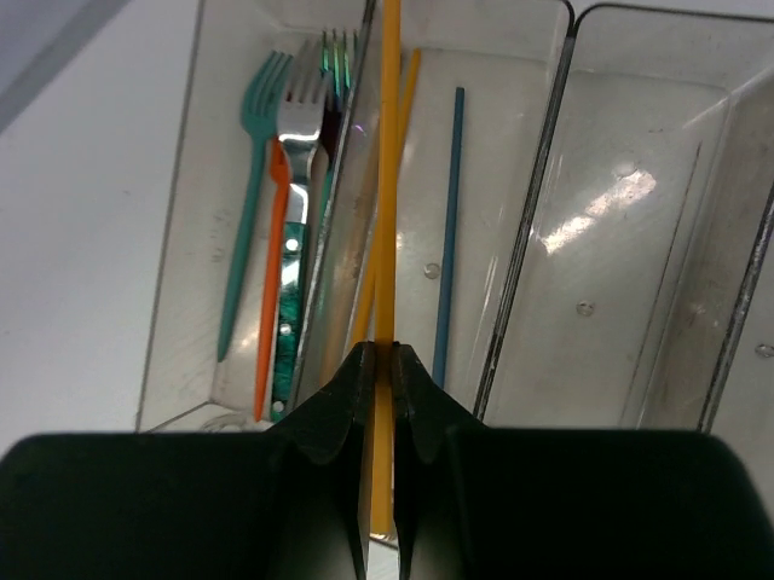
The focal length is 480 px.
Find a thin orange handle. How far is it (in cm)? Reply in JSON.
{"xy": [278, 169], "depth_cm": 25.9}
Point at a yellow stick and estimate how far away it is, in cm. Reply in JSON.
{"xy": [364, 305], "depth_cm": 25.3}
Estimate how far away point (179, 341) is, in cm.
25.2
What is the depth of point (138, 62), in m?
0.29
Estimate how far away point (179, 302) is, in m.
0.24
